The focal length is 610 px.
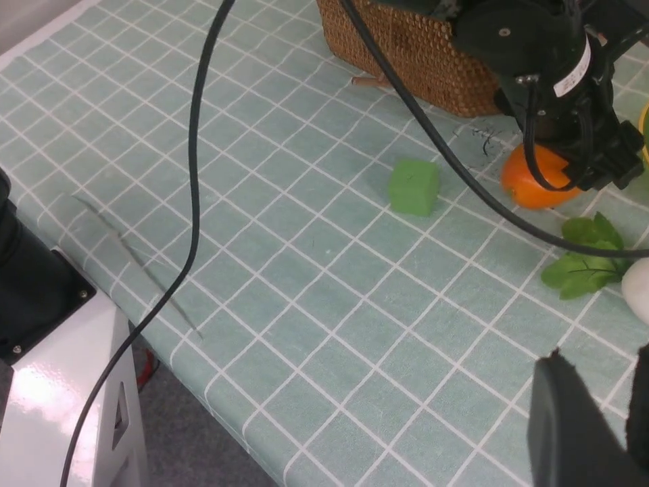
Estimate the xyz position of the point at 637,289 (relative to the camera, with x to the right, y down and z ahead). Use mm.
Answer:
(217, 32, 414)

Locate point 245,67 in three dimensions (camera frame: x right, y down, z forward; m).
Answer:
(-0.090, -0.204, 0.722)

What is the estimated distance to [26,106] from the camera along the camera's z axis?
77.8 centimetres

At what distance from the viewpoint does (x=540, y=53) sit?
1.095 feet

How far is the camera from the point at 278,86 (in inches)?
27.09

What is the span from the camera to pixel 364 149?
0.60 m

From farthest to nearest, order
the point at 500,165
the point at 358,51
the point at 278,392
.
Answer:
the point at 358,51
the point at 500,165
the point at 278,392

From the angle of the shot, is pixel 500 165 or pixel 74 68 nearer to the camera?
pixel 500 165

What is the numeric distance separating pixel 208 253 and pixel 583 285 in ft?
1.07

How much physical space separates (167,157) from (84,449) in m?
0.30

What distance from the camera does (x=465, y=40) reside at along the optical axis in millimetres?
318

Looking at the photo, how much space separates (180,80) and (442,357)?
1.545ft

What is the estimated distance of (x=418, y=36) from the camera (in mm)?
555

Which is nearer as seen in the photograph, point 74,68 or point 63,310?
point 63,310

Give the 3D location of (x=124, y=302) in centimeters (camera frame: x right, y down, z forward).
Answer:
(-17.9, 5.3, 56.5)

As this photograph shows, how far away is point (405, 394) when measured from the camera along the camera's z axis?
0.45 meters

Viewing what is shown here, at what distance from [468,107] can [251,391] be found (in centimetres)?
32.9

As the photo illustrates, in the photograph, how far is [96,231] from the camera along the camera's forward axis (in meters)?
0.62

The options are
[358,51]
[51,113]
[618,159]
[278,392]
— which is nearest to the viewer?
[618,159]

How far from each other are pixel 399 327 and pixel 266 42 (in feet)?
1.38

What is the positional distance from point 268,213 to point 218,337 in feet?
0.43

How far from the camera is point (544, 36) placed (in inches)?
12.81

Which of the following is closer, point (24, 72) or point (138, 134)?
point (138, 134)
